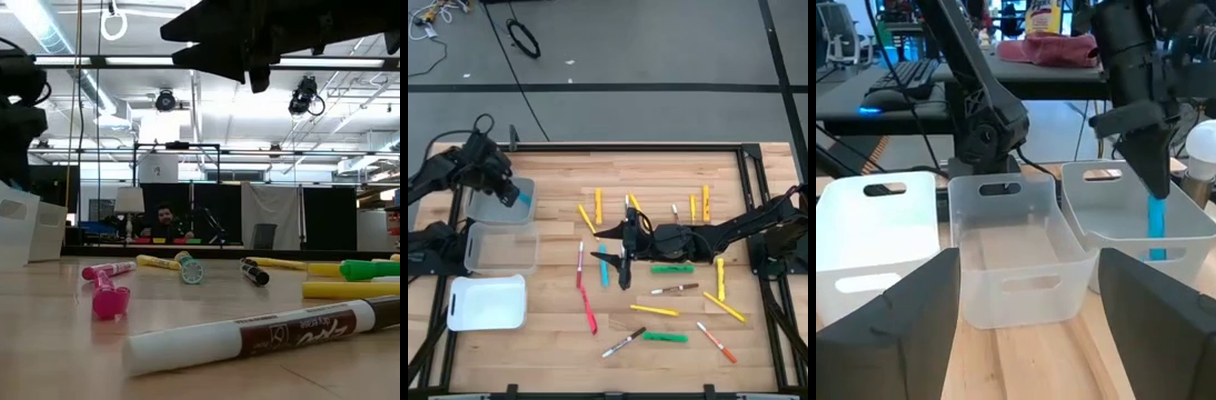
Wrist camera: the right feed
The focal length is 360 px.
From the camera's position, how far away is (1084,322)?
371 millimetres

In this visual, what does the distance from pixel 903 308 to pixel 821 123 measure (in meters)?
0.83

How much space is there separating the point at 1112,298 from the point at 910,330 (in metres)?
0.06

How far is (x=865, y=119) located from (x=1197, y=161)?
0.65 metres

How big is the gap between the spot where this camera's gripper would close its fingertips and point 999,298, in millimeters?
233

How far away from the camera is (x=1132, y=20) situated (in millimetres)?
347

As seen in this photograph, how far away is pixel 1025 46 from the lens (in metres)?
0.90

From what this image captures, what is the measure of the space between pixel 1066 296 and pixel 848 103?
73.5 centimetres

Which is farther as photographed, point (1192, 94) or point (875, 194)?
point (875, 194)

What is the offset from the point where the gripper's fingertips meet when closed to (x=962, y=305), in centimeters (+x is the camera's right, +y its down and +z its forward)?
(-5.6, 8.2, 23.6)

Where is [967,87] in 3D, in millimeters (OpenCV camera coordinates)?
(-64, -148, 474)

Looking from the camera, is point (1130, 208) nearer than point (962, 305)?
No

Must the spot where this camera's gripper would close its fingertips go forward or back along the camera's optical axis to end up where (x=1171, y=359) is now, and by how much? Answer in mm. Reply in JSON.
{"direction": "back", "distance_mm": 37}

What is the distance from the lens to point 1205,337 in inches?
2.45

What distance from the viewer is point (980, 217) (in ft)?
1.68

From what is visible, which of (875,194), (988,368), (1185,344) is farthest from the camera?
(875,194)

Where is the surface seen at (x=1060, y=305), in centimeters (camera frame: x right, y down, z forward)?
(4.1, 10.0, 34.5)

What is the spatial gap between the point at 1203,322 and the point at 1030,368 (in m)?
0.29

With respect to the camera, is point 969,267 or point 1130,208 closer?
point 969,267

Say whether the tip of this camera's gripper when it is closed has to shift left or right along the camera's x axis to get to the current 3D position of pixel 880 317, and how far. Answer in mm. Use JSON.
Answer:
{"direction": "left", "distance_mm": 29}

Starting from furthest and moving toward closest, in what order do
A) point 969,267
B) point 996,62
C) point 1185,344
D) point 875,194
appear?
point 996,62 → point 875,194 → point 969,267 → point 1185,344

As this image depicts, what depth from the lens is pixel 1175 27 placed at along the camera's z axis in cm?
33.7

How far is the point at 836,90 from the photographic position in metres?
0.94

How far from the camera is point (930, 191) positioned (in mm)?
487

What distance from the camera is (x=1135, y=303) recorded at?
85 millimetres

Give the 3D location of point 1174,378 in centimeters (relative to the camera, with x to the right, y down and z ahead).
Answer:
(3.1, 3.5, 7.1)

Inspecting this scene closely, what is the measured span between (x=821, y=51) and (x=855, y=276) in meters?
5.39
